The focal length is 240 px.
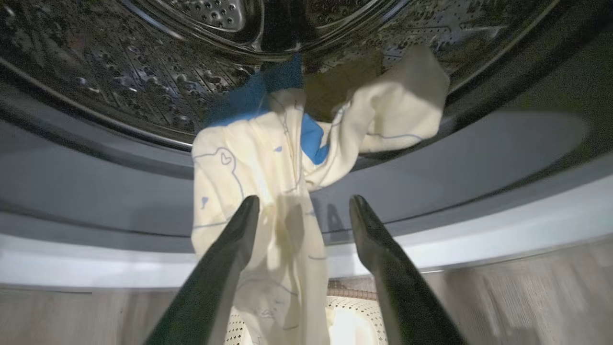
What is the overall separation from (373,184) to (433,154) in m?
0.05

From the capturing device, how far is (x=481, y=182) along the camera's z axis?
4.83 inches

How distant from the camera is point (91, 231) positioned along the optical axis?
143 millimetres

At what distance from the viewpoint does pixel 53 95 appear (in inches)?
5.58

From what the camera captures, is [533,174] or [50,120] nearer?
[533,174]

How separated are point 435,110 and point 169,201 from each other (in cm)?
20.0

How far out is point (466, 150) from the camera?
13.1 cm

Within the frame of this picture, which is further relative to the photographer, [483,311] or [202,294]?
[483,311]

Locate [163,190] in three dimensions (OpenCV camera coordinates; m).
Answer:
(-0.111, 0.018, 0.182)

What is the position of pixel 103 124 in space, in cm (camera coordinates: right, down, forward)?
(-14.8, -3.2, 16.6)

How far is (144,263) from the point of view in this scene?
0.20 m

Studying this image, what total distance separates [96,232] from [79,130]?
7.1 centimetres

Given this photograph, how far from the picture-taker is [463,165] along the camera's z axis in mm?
132

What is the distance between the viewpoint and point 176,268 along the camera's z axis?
0.705 ft

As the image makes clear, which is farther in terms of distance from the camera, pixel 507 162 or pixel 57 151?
pixel 57 151

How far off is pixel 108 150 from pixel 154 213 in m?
0.06

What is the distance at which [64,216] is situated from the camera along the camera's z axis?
0.439 feet

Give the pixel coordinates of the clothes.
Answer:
[258,191]
